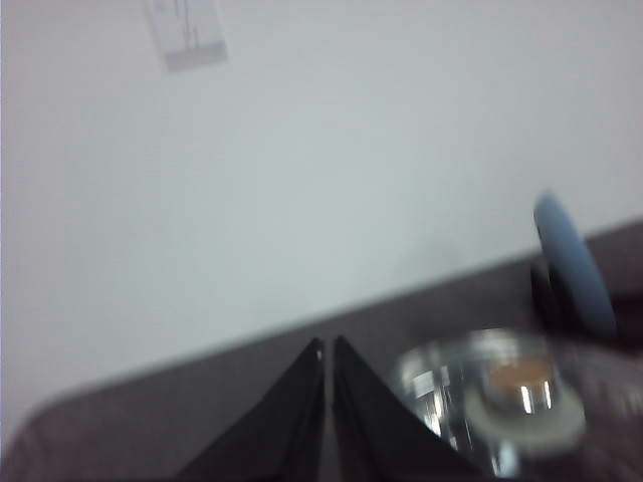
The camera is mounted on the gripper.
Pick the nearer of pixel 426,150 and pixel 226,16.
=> pixel 226,16
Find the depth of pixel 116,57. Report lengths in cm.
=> 64.2
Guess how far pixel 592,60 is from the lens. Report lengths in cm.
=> 83.1
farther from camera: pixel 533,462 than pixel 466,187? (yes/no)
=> no
